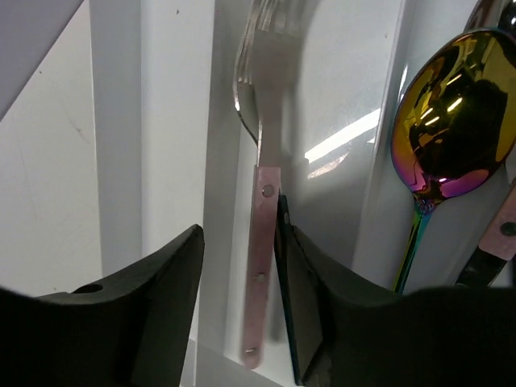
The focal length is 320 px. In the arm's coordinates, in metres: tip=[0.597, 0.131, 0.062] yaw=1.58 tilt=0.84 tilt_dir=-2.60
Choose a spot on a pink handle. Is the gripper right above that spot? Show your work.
Pink handle: at (266, 191)
Going straight down, the gripper lands at: (257, 227)
Gap right in the picture ~ 0.004 m
Gap up in the picture ~ 0.018 m
Picture right, in the arm's axes = (cos(yaw), sin(yaw)) = (cos(1.58), sin(1.58)) = (-0.009, 1.000)
Picture up, in the arm's axes = (-sin(yaw), cos(yaw)) = (-1.000, -0.009)
Move = gap right * picture right + gap up * picture up = 0.004 * (-0.009, 1.000) + 0.018 * (-1.000, -0.009) = (-0.018, 0.004) m
Target = tip + move = (0.597, 0.131) + (-0.018, 0.004) = (0.579, 0.135) m
Length of the move = sqrt((-0.018)**2 + 0.004**2) = 0.018 m
Lined up (within 0.02 m)? 0.018 < 0.02, so yes
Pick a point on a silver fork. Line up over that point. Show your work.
Silver fork: at (275, 44)
Going straight down, the gripper lands at: (257, 227)
Gap right in the picture ~ 0.004 m
Gap up in the picture ~ 0.087 m
Picture right, in the arm's axes = (cos(yaw), sin(yaw)) = (cos(1.58), sin(1.58)) = (-0.009, 1.000)
Picture up, in the arm's axes = (-sin(yaw), cos(yaw)) = (-1.000, -0.009)
Move = gap right * picture right + gap up * picture up = 0.004 * (-0.009, 1.000) + 0.087 * (-1.000, -0.009) = (-0.087, 0.003) m
Target = tip + move = (0.597, 0.131) + (-0.087, 0.003) = (0.510, 0.134) m
Length of the move = sqrt((-0.087)**2 + 0.003**2) = 0.087 m
Lined up before moving (within 0.02 m)? 0.087 >= 0.02, so no
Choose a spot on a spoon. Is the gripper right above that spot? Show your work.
Spoon: at (454, 135)
Going straight down, the gripper lands at: (257, 227)
Gap right in the picture ~ 0.080 m
Gap up in the picture ~ 0.046 m
Picture right, in the arm's axes = (cos(yaw), sin(yaw)) = (cos(1.58), sin(1.58)) = (-0.009, 1.000)
Picture up, in the arm's axes = (-sin(yaw), cos(yaw)) = (-1.000, -0.009)
Move = gap right * picture right + gap up * picture up = 0.080 * (-0.009, 1.000) + 0.046 * (-1.000, -0.009) = (-0.047, 0.080) m
Target = tip + move = (0.597, 0.131) + (-0.047, 0.080) = (0.550, 0.211) m
Length of the move = sqrt((-0.047)**2 + 0.080**2) = 0.093 m
Lined up (within 0.02 m)? 0.093 >= 0.02, so no
